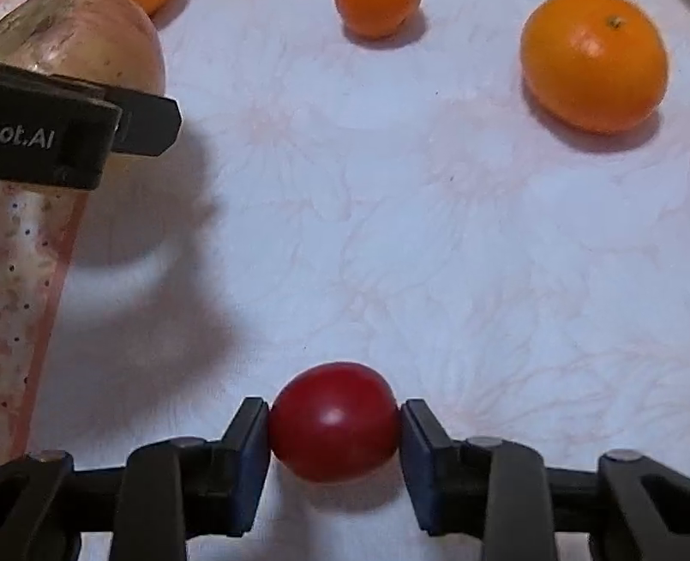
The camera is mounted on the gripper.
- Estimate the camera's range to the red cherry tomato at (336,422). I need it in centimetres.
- Estimated at 13.7 cm.
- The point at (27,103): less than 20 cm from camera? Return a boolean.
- true
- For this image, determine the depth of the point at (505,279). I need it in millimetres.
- Around 212 mm.
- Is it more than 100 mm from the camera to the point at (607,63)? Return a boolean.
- true
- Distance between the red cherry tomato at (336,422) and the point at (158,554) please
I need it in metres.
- roughly 0.073 m
